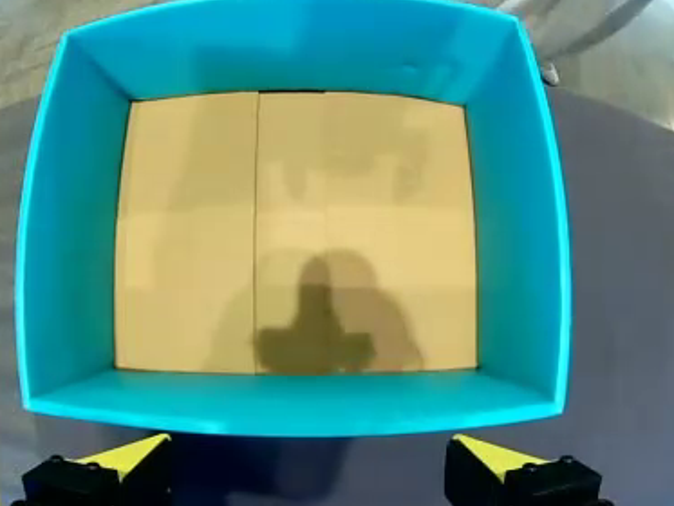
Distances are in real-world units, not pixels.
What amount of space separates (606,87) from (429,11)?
4.591 ft

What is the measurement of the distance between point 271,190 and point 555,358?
10.79 inches

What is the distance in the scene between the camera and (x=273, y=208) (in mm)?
347

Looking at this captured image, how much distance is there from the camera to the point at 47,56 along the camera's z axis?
1031 millimetres

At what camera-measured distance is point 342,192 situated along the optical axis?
0.354m

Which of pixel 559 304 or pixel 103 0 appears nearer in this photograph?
pixel 559 304

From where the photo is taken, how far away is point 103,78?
0.290 meters

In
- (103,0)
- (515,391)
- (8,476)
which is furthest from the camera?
(103,0)

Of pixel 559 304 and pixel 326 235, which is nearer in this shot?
pixel 559 304

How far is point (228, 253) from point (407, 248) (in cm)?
16.4

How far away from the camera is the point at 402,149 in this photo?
0.363 metres

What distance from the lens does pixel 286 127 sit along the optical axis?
35.7cm

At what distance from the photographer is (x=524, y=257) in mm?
266

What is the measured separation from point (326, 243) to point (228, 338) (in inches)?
4.89

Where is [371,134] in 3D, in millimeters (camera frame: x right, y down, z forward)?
(34, -116, 362)

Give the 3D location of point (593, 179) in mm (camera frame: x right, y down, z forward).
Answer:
(310, -97, 383)

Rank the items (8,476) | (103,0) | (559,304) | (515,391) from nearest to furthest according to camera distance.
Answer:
(559,304)
(515,391)
(8,476)
(103,0)

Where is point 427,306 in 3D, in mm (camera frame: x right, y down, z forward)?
(84, 48, 346)

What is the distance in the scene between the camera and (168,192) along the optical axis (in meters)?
0.342

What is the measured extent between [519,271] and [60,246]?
1.173 ft

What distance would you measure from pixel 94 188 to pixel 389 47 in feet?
0.941

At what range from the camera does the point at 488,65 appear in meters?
0.299
